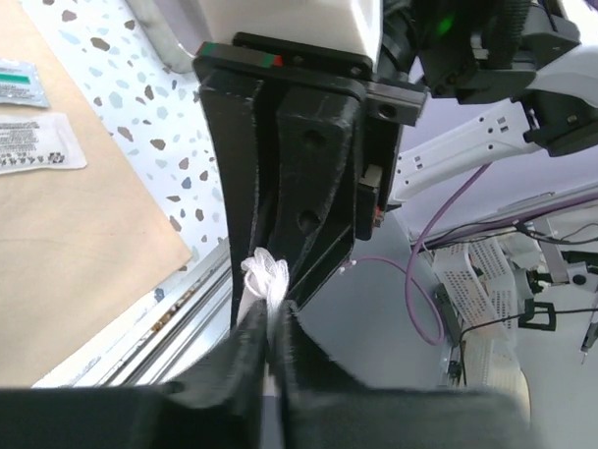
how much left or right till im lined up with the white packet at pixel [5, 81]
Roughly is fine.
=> Left by 25 centimeters
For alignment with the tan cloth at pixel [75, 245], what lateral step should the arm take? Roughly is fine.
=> Left by 20 centimeters
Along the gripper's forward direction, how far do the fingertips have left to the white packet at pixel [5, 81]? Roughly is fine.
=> 26 centimeters
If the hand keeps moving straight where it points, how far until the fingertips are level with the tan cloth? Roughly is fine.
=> 15 centimeters
